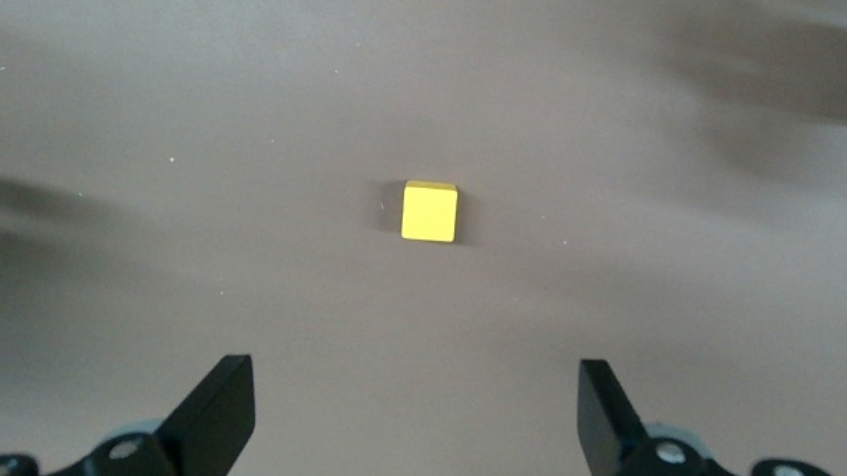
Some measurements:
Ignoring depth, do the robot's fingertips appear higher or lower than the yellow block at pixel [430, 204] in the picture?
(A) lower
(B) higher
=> A
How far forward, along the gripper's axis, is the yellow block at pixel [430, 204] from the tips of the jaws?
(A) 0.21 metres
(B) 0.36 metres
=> B
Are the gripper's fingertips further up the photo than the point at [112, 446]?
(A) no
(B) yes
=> B
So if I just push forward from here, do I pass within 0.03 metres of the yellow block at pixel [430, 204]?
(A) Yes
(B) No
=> A
